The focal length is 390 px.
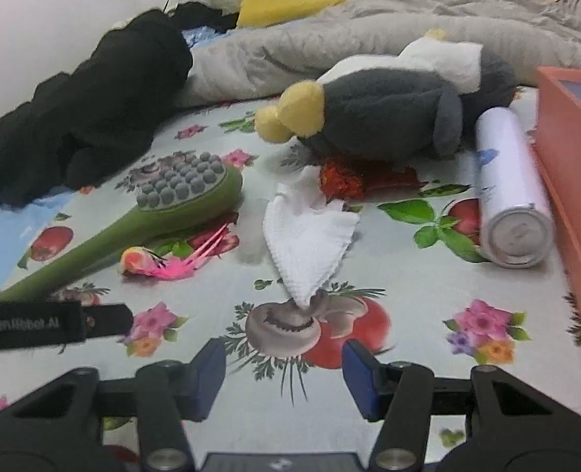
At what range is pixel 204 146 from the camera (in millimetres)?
543

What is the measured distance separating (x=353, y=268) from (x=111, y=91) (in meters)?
0.503

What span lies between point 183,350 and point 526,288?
26.0 cm

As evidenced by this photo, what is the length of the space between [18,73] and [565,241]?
1.736 metres

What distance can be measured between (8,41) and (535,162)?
1712 mm

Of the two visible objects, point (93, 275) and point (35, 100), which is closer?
point (93, 275)

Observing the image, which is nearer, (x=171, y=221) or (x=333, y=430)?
(x=333, y=430)

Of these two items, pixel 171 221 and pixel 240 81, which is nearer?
pixel 171 221

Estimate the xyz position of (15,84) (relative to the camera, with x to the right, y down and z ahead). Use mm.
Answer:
(-1085, -621, 1185)

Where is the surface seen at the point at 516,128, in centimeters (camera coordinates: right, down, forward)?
(22.7, -11.0, 33.5)

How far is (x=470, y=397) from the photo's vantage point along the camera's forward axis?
0.086 metres

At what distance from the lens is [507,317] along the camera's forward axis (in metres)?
0.236

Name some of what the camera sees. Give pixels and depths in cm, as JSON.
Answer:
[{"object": "white cloth", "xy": [307, 243], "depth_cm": 32.2}, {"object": "plush penguin", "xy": [387, 108], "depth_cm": 32.2}]

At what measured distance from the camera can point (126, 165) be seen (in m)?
0.584

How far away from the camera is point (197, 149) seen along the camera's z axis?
0.540 m

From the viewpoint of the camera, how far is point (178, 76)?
0.671 metres

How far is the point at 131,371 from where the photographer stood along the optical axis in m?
0.263

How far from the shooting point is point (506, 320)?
0.234 meters
